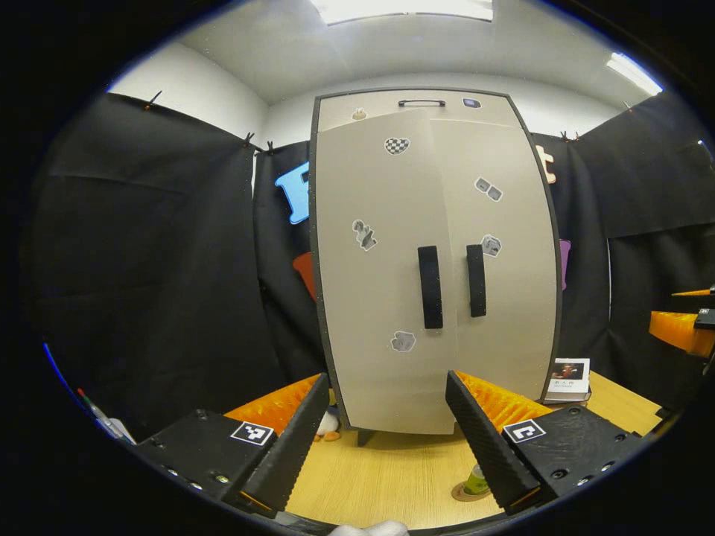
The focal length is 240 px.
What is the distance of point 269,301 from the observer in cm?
110.4

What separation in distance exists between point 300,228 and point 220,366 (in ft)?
2.59

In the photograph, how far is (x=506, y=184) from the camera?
14.73 inches

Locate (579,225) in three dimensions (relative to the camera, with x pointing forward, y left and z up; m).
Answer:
(0.729, -1.013, 0.233)

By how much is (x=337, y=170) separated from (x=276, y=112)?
6.002 ft

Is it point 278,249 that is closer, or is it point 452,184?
point 452,184

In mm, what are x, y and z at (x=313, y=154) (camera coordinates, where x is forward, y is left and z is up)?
(469, 105, 284)

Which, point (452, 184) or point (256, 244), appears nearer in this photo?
point (452, 184)

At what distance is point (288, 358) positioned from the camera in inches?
44.40

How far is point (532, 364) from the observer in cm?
37.4

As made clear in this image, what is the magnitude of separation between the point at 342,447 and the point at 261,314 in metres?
0.75

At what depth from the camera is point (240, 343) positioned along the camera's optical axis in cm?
89.7

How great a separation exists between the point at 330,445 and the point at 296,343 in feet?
2.13

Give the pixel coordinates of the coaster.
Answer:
(463, 496)

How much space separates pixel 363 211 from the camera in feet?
1.36

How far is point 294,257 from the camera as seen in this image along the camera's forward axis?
1.12 metres

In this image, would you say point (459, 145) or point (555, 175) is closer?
point (459, 145)

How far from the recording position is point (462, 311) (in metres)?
0.40
